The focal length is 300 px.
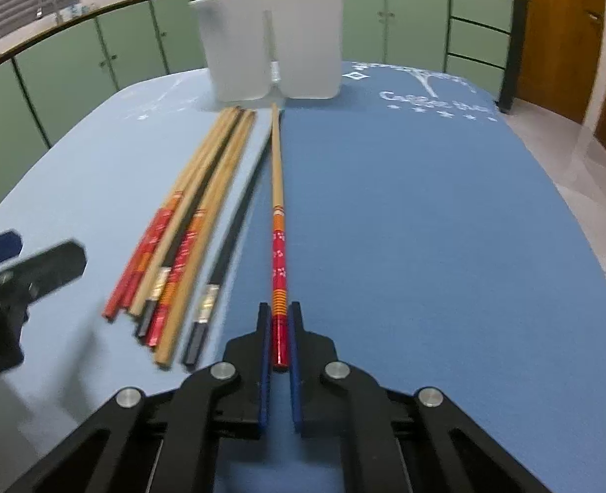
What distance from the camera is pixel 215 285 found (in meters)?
0.138

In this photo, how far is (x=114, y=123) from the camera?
302 mm

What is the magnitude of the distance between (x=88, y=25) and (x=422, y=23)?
176.5cm

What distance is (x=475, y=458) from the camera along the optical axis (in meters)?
0.049

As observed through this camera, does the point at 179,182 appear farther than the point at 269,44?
No

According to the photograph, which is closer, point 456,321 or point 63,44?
point 456,321

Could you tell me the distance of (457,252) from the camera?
150 mm

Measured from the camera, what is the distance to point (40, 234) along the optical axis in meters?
0.176

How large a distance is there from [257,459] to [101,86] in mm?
1700

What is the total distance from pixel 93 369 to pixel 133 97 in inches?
15.89

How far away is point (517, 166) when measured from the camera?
20.5 cm

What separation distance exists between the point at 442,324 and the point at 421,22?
180.6 centimetres

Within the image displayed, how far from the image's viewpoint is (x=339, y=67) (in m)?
0.268

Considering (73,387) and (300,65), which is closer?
(73,387)

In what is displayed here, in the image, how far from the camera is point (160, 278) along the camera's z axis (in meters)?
0.140

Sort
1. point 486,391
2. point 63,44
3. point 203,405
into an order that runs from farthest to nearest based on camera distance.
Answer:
point 63,44 > point 486,391 > point 203,405

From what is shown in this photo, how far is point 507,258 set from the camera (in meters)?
0.145

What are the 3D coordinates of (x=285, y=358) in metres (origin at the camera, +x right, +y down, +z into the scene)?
(-0.007, 0.044, 0.114)

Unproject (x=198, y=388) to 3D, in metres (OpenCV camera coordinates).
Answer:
(-0.027, 0.037, 0.069)

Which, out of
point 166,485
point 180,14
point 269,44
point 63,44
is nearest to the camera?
point 166,485

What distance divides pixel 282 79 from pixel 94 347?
0.955 feet

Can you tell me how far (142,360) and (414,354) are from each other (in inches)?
4.70

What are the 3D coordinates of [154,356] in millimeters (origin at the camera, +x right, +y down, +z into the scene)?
(-63, 48, 112)
